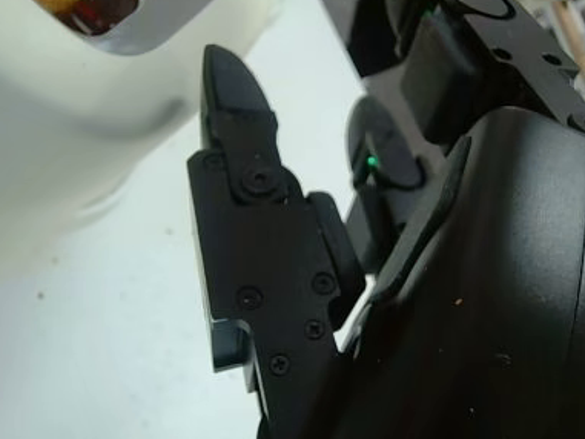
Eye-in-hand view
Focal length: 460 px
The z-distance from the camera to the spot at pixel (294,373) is 3 in.
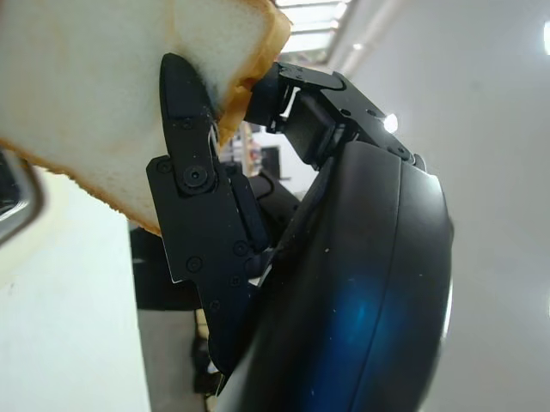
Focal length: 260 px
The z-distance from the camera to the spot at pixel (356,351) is 2 in.
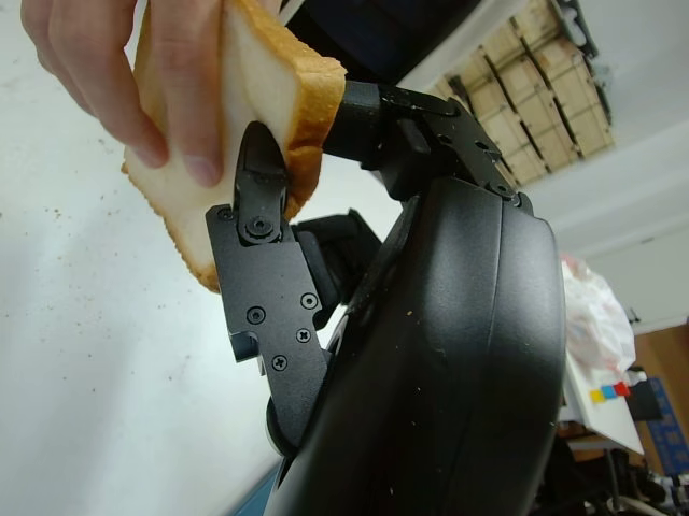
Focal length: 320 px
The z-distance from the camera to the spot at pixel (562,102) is 128 in.
